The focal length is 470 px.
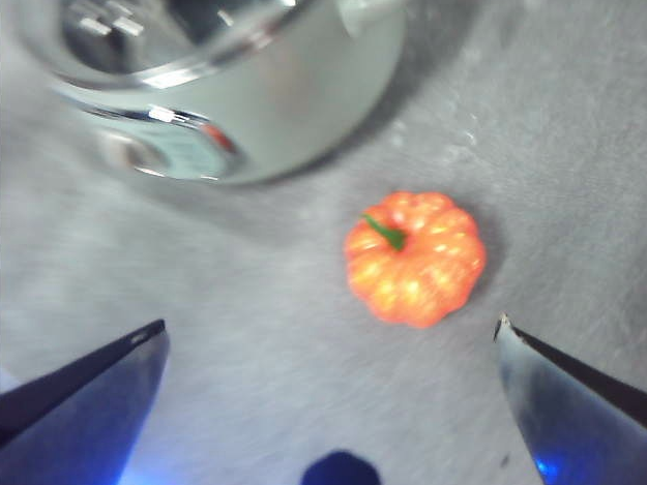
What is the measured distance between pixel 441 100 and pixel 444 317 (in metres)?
0.162

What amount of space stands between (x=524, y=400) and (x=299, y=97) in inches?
8.73

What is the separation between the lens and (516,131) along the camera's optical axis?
0.323 m

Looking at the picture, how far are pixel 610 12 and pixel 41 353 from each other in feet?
1.623

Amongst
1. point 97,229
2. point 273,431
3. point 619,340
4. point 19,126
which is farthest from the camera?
point 19,126

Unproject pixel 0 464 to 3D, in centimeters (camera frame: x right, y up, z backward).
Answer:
(-3.7, -2.6, -5.4)

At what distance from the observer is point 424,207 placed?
272 mm

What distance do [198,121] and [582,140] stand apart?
0.246 m

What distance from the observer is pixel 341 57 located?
271 mm

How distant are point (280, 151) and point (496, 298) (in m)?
0.168

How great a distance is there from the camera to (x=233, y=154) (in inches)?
11.61

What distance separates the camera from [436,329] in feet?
0.973

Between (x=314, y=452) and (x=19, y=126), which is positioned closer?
(x=314, y=452)

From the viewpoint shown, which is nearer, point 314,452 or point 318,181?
point 314,452

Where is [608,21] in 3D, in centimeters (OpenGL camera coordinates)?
(20.4, 15.9, -33.1)

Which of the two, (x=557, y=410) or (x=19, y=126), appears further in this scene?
(x=19, y=126)

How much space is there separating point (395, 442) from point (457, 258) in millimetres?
193

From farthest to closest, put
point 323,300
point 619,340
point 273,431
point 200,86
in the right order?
point 323,300, point 619,340, point 200,86, point 273,431

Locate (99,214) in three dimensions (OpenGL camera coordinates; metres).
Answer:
(-0.188, 0.024, -0.398)

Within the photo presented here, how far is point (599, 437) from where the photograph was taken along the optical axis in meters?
0.056

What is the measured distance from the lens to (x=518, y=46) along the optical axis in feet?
1.130

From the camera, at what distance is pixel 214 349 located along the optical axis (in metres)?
0.330

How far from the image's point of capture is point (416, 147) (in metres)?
0.340
